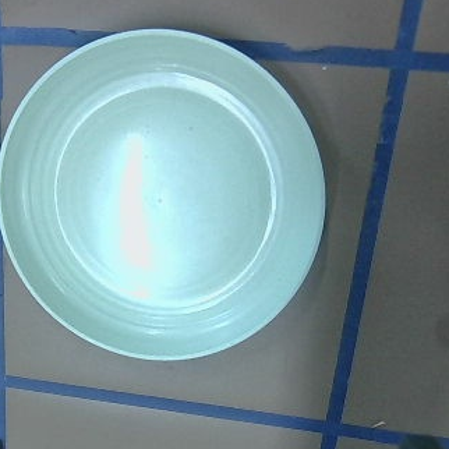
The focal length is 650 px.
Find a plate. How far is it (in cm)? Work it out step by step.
Location: (159, 194)
Endpoints: (161, 29), (161, 360)
Apparent span = 360 - 29 = 331 px
Physical span: about 19.6 cm
Depth = focal length * physical span / apparent span = 650 * 19.6 / 331 = 38.5 cm
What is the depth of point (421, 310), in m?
0.404
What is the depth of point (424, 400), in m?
0.424
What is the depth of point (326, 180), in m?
0.387
